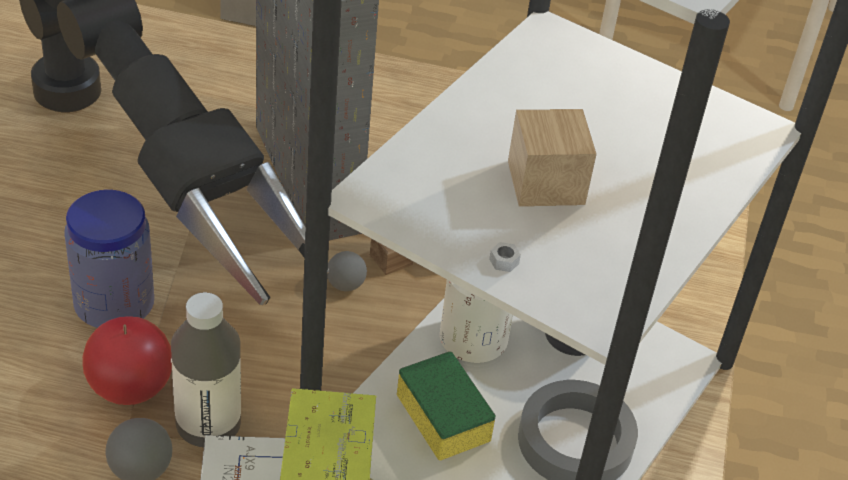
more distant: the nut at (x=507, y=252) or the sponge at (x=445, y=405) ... the sponge
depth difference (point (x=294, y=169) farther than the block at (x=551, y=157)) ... 1.3 ft
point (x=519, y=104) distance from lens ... 3.9 ft
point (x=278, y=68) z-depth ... 4.8 ft
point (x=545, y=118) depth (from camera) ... 3.6 ft
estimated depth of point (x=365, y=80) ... 4.5 ft
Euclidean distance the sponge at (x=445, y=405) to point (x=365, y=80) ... 1.0 ft
